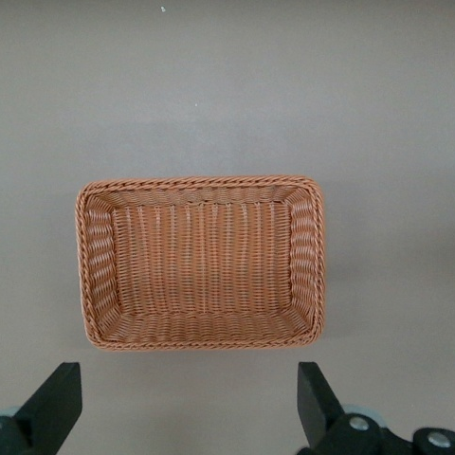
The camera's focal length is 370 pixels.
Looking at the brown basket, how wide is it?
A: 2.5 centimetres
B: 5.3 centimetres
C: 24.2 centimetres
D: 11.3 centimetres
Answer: C
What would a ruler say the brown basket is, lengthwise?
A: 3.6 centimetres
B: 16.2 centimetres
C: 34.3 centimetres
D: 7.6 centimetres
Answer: C
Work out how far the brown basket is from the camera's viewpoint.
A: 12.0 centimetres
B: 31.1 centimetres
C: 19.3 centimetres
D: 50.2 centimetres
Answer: D
